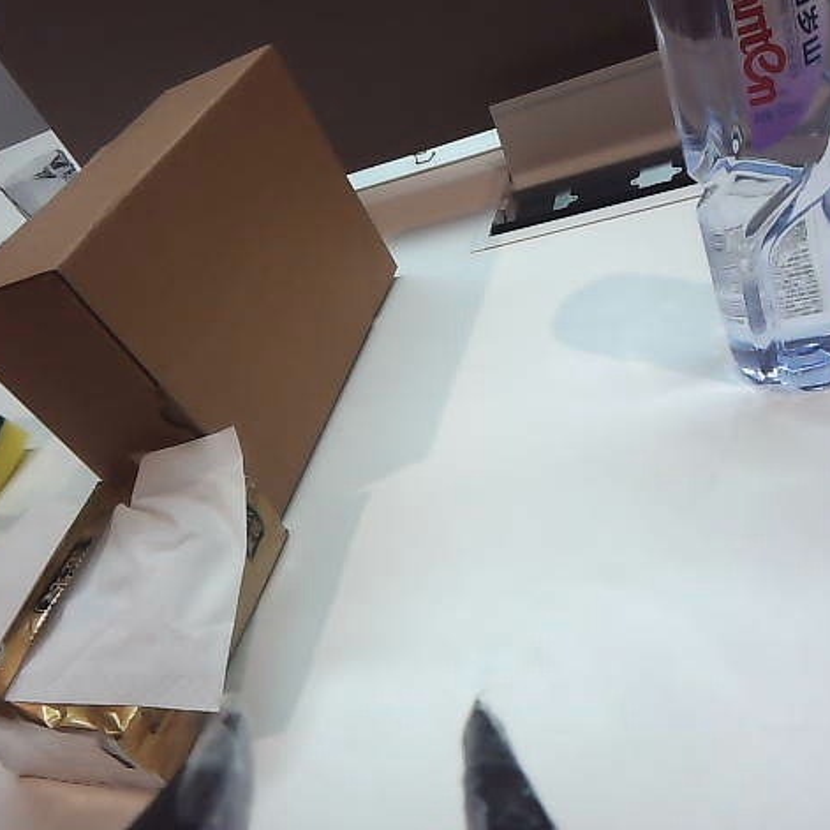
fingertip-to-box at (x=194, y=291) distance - 33 centimetres
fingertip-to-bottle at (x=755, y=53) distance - 25 centimetres
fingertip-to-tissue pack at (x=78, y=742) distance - 28 centimetres
